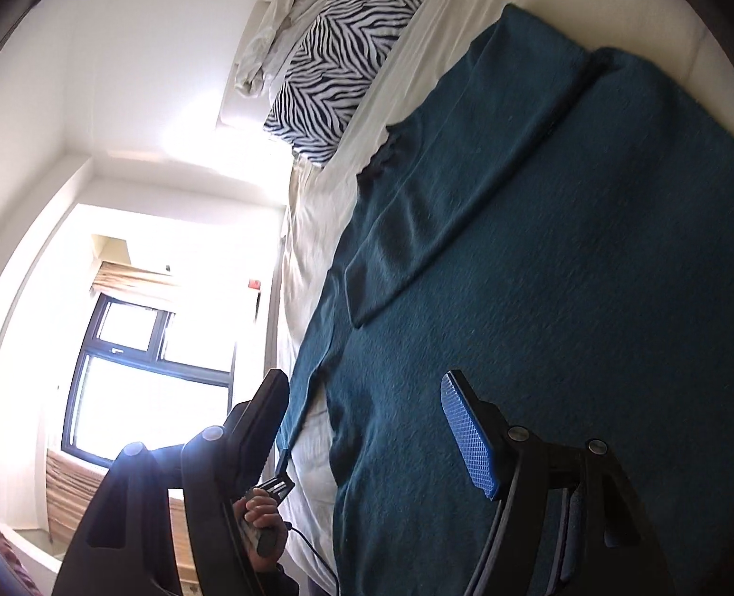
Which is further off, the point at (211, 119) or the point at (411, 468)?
Of the two, the point at (211, 119) and the point at (411, 468), the farther is the point at (211, 119).

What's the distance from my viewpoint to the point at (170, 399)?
The estimated depth of the point at (170, 399) from the camera is 2.0m.

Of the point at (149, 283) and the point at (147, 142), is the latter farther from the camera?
no

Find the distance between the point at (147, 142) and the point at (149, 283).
The distance of the point at (147, 142) from the point at (149, 283) is about 1.3m.

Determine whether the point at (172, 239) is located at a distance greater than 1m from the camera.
yes

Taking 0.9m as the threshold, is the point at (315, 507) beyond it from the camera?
no

